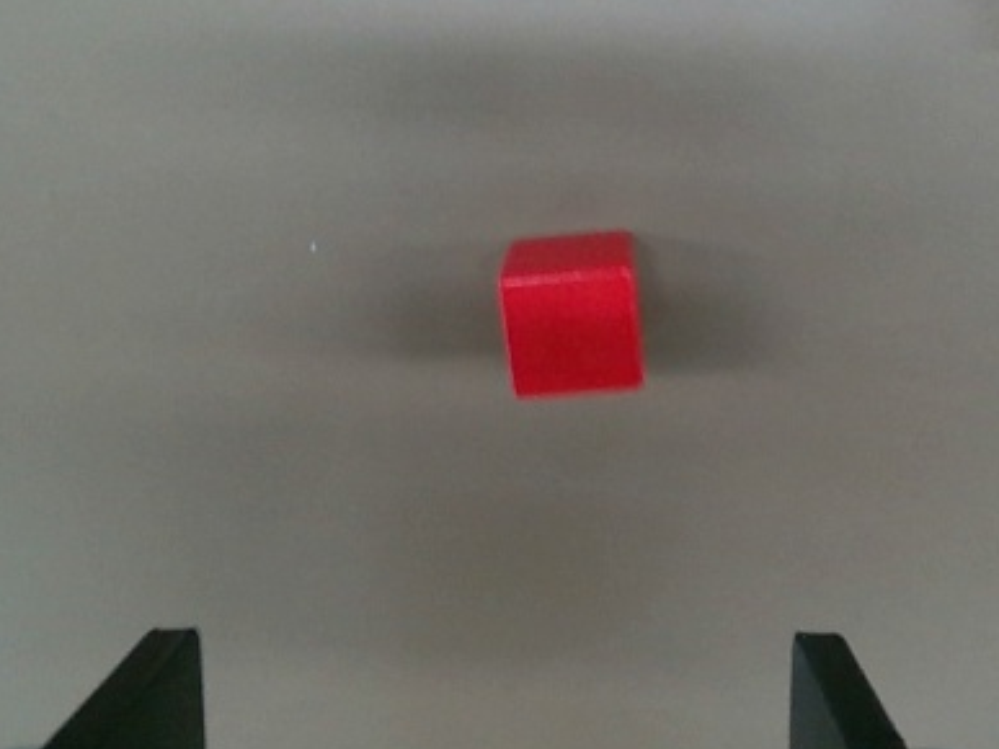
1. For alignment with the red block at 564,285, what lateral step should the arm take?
right: 1.0 centimeters
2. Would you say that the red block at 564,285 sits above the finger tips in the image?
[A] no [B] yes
B
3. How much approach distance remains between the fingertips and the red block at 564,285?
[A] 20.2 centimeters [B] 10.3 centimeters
A
